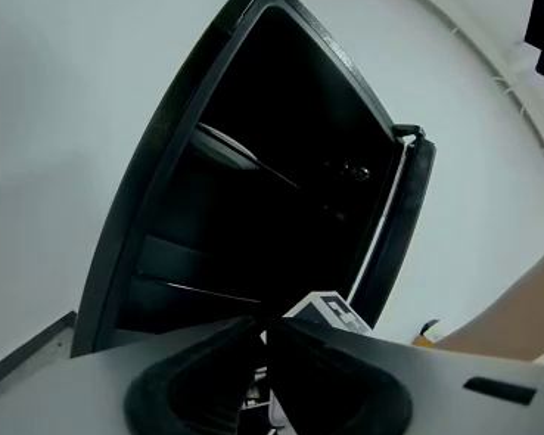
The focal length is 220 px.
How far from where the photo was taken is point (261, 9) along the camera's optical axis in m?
0.17

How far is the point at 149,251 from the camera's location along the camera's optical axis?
1.461ft

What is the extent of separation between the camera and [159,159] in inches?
6.22

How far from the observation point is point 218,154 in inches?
14.14

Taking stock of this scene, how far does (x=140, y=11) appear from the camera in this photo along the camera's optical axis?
47.4cm

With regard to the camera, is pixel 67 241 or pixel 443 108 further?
pixel 443 108

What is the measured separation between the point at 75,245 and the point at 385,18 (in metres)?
1.84

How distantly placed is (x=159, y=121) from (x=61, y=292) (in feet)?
2.92

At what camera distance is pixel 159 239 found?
450 millimetres

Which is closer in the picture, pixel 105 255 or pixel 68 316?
pixel 105 255

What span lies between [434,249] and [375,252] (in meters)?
1.07

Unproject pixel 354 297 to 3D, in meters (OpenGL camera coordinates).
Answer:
(0.145, -0.141, -0.372)

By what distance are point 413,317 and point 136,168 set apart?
1455 mm

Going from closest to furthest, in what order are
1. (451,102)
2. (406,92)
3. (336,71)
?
(336,71), (406,92), (451,102)

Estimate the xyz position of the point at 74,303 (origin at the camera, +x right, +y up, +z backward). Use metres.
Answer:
(-0.740, -0.336, -0.643)

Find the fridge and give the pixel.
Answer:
[261, 211]

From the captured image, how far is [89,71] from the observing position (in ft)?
1.49

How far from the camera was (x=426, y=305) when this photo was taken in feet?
3.75
